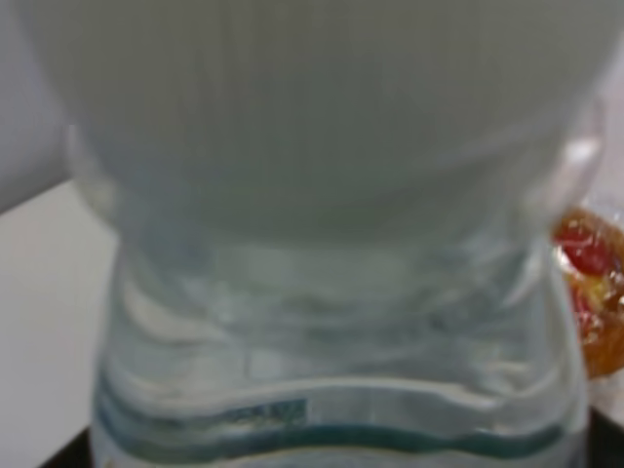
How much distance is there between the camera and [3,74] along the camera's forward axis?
28.6 centimetres

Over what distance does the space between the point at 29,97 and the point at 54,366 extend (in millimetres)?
151

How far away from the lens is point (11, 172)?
11.32 inches

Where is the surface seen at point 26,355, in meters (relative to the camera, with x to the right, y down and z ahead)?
(-0.106, 0.044, 0.218)

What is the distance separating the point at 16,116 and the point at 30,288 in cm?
10.2

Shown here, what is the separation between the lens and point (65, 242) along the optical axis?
0.26m

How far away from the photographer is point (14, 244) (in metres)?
0.26

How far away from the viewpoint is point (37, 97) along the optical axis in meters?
0.30

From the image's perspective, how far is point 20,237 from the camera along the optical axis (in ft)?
0.86

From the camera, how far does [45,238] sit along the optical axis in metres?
0.26

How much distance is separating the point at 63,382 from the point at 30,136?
144 millimetres

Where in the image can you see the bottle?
(331, 321)

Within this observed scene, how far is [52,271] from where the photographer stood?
247 mm

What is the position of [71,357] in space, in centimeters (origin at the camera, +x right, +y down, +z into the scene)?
(-9.0, 4.5, 21.9)
